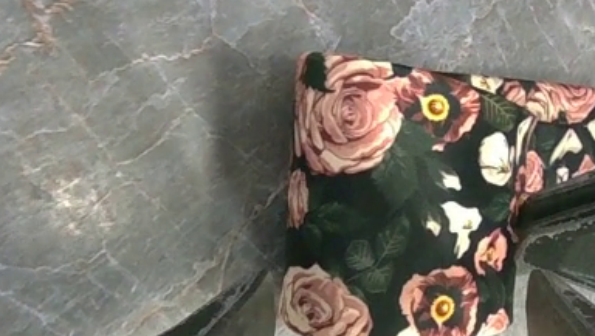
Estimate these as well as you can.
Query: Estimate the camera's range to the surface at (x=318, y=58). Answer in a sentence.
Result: The estimated depth of the surface at (x=318, y=58) from the camera is 15.5 centimetres.
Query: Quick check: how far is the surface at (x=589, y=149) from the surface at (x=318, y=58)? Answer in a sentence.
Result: In the real scene, the surface at (x=589, y=149) and the surface at (x=318, y=58) are separated by 16.2 centimetres, point to point.
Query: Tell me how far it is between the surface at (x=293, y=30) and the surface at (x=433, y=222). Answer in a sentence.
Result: A straight line from the surface at (x=293, y=30) to the surface at (x=433, y=222) would be 7.1 centimetres long.
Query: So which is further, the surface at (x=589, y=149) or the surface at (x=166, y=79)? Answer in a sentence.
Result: Between the surface at (x=166, y=79) and the surface at (x=589, y=149), the one that lies farther from the camera is the surface at (x=589, y=149).
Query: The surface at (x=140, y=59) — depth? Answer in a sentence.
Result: From the viewpoint of this photo, the surface at (x=140, y=59) is 16.5 centimetres away.
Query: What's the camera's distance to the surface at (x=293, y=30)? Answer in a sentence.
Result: Along the camera's viewing axis, the surface at (x=293, y=30) is 18.9 centimetres out.
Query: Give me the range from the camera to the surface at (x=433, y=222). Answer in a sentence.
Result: Seen from the camera, the surface at (x=433, y=222) lies at a depth of 14.9 centimetres.
